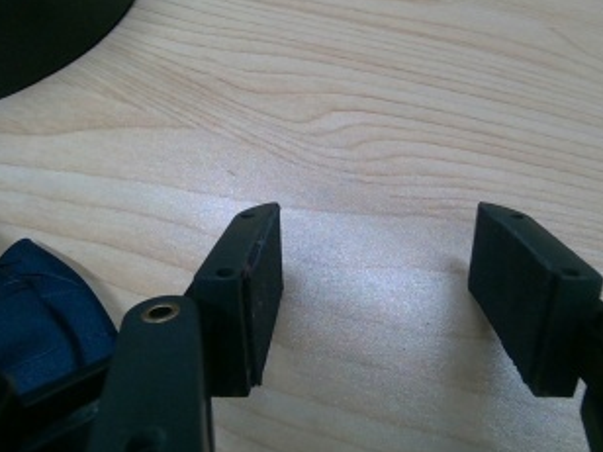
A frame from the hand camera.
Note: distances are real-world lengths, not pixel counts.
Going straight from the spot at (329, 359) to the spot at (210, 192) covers 2 inches.
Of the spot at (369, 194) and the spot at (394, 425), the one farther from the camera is the spot at (369, 194).
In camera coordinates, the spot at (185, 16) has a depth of 7 inches.
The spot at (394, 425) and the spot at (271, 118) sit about 4 inches from each other.
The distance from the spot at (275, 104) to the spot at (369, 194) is 2 inches.
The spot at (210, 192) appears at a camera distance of 5 inches.
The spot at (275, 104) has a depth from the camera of 6 inches.
